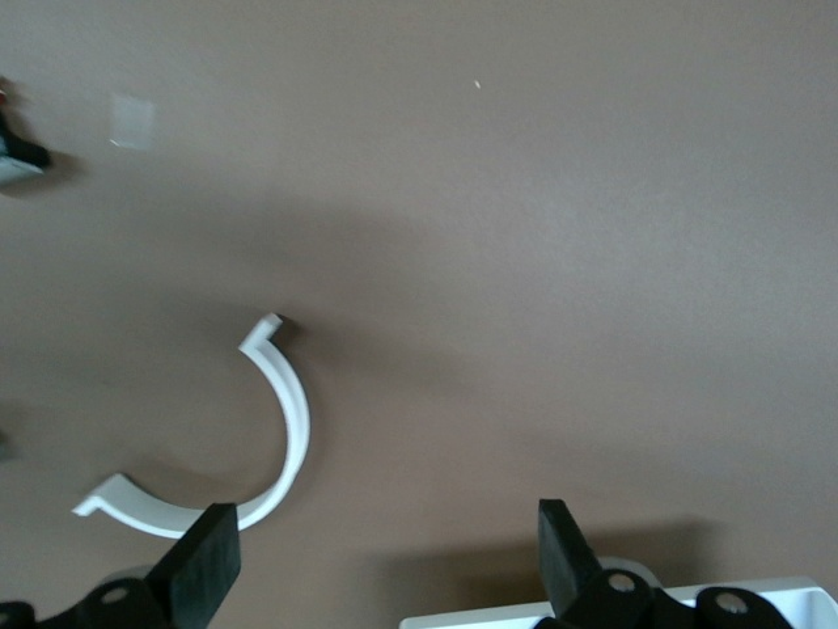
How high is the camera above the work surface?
13.2 in.
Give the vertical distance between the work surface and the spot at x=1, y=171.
0.7 in.
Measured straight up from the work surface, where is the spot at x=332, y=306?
0.0 in.
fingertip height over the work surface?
7.3 in.
